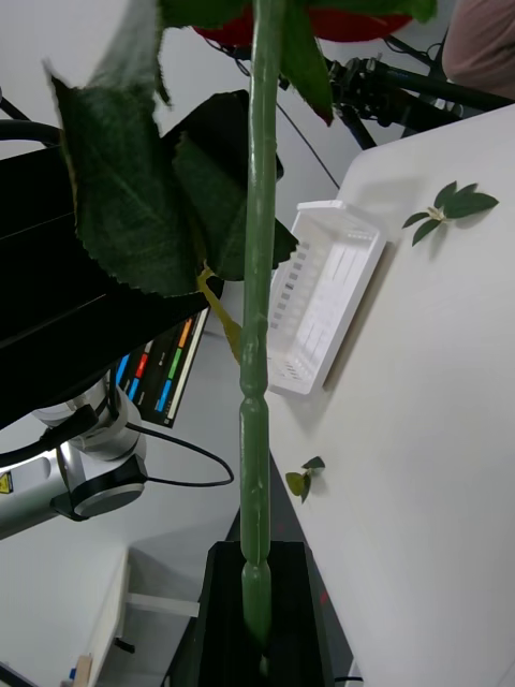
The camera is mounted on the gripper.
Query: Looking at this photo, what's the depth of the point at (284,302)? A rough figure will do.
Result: roughly 997 millimeters
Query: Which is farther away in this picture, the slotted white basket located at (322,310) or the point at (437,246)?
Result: the slotted white basket located at (322,310)
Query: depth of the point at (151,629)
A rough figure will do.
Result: roughly 3136 millimeters
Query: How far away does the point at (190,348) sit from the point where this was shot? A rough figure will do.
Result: roughly 2143 millimeters
